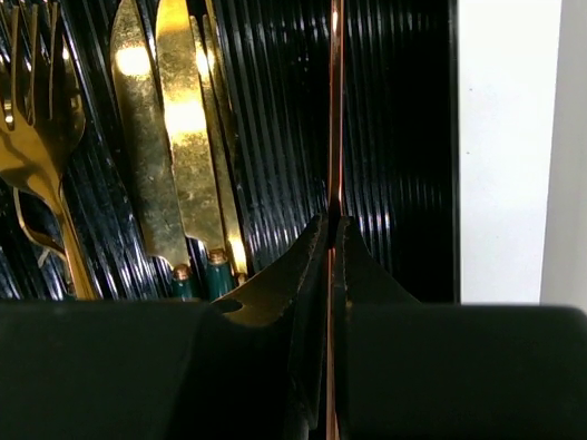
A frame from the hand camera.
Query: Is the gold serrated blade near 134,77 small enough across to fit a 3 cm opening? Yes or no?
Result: yes
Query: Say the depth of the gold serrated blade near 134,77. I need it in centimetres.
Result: 16.0
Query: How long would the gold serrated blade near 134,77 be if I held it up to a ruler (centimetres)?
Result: 10.2
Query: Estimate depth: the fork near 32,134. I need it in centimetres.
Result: 14.4
